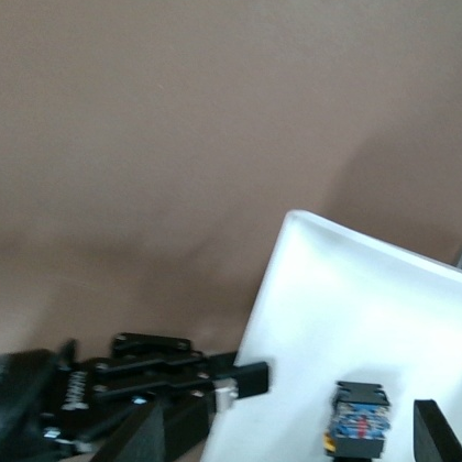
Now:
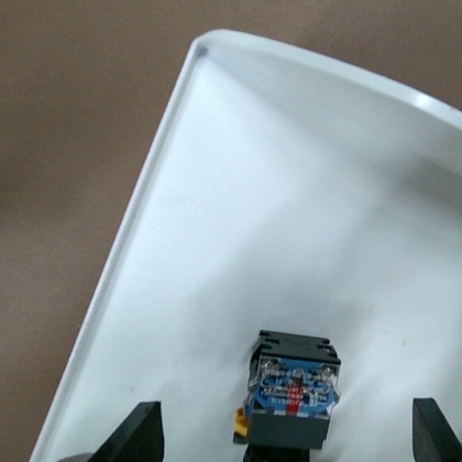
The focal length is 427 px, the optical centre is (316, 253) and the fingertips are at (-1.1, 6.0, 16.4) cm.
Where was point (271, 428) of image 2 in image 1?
[348, 446]
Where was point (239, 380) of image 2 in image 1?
[323, 414]
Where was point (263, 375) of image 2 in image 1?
[341, 414]
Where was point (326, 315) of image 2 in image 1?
[378, 371]
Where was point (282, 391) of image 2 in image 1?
[354, 423]
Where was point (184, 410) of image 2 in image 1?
[290, 433]
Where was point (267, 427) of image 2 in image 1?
[346, 445]
